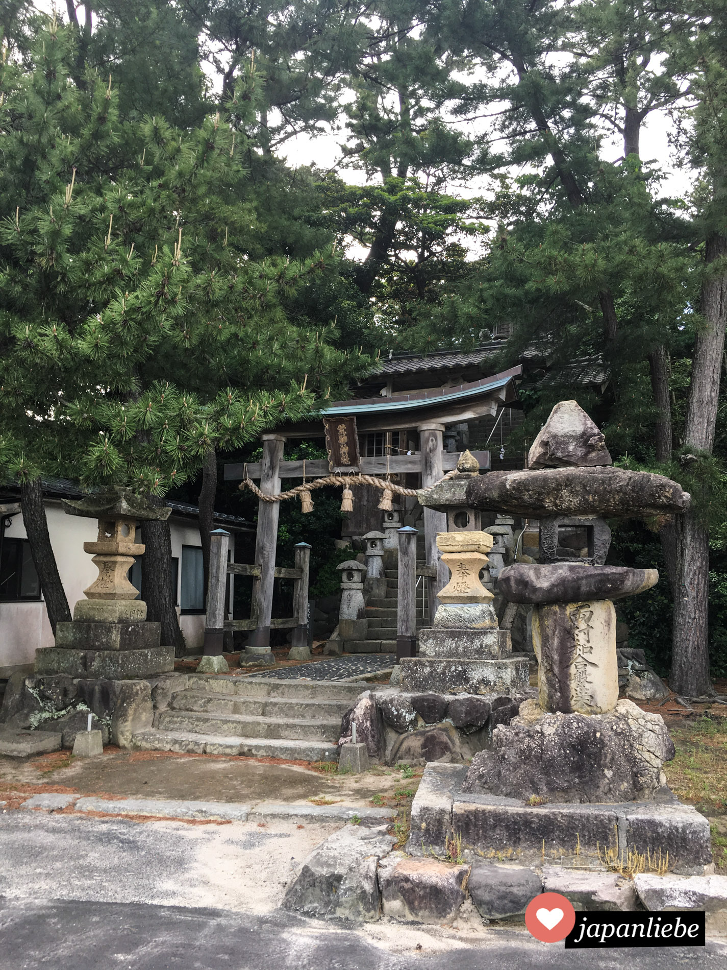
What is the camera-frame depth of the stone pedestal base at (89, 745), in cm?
743.8
